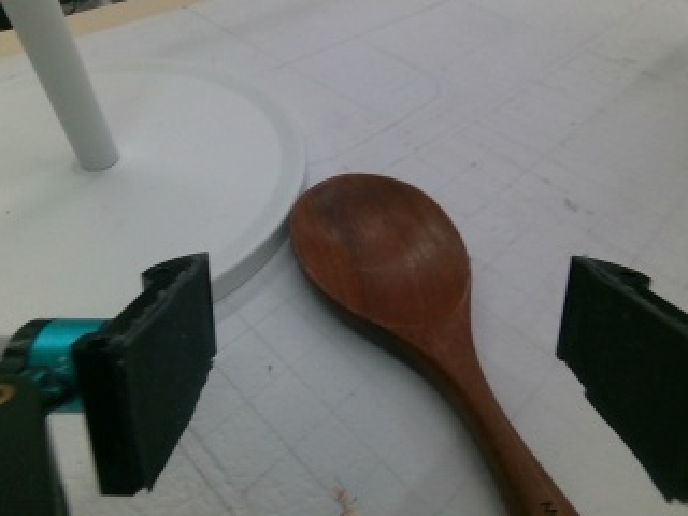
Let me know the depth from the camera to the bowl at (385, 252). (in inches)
About 7.9 inches.
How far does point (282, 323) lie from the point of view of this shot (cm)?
Close to 18.8 centimetres.
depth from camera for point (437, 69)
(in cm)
Point (437, 69) sits about 34.0 centimetres away.
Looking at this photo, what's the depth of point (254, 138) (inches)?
It's about 10.1 inches away.
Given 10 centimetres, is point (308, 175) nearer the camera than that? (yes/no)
No.
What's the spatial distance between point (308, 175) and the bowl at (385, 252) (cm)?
approx 7.4 centimetres
